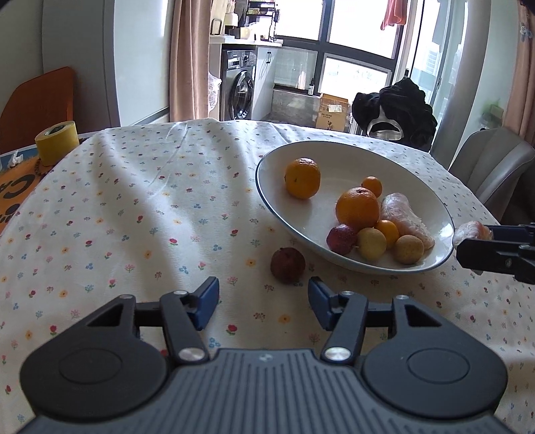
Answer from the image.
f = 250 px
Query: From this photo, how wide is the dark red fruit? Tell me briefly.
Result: It's about 26 millimetres across.
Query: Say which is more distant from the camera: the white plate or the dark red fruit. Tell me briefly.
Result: That would be the white plate.
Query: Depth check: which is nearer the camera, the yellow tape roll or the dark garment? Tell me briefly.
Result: Closer: the yellow tape roll
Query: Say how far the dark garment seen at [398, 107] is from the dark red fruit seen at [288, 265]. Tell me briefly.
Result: 1146 millimetres or so.
